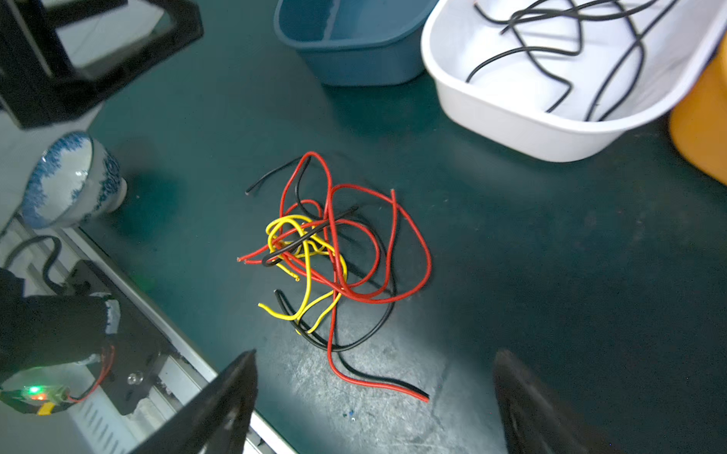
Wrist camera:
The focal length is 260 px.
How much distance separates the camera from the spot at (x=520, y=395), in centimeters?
7.3 centimeters.
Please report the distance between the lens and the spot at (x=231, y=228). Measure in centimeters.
29.4 centimeters.
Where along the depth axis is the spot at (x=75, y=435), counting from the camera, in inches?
11.5 inches.
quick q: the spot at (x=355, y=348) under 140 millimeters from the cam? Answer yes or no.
No.
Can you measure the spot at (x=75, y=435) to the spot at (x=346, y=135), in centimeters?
40.5 centimeters.
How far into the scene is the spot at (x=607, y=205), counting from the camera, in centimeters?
18.2 centimeters.
